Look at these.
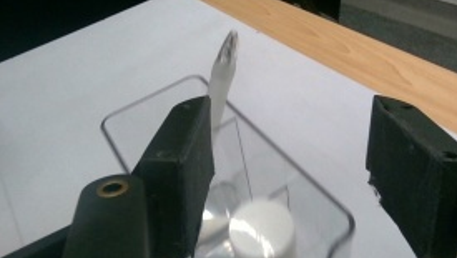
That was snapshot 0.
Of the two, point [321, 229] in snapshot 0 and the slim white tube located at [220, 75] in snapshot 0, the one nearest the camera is the slim white tube located at [220, 75] in snapshot 0.
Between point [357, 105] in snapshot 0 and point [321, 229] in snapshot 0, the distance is 12.6 centimetres.
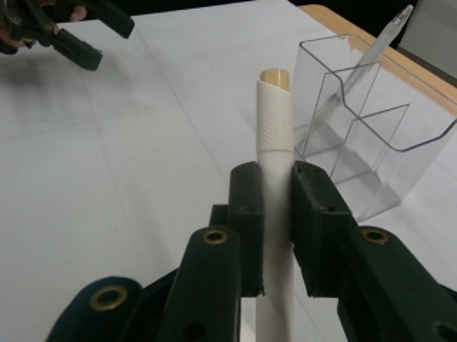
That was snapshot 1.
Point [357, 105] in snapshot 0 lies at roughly 31.4 centimetres from the camera.
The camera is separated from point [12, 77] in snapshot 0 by 44.1 centimetres.
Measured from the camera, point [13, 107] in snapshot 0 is 39.7 centimetres away.
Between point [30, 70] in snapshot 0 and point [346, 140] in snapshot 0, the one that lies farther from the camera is point [30, 70] in snapshot 0.
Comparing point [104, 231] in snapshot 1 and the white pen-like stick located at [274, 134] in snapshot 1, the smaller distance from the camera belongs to the white pen-like stick located at [274, 134] in snapshot 1.
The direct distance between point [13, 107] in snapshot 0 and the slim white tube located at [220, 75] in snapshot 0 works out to 31.7 centimetres.
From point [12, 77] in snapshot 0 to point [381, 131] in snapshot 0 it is 45.9 centimetres.
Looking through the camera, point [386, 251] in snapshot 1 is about 6.3 centimetres away.
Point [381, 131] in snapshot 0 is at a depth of 9.2 centimetres.
